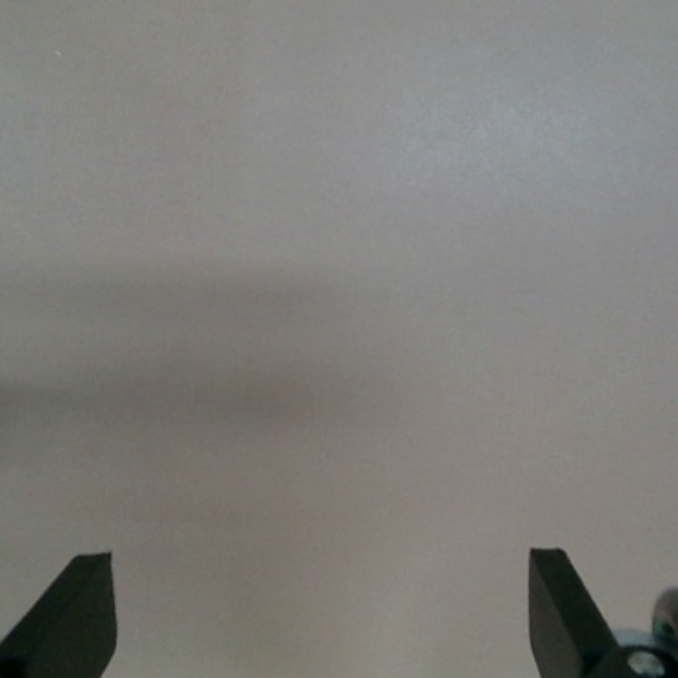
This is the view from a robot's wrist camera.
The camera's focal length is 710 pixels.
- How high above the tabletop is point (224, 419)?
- Its height is 0.0 inches.
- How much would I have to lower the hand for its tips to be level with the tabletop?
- The drop is 17.4 inches.
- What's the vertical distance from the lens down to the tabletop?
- The camera is at 23.3 inches.
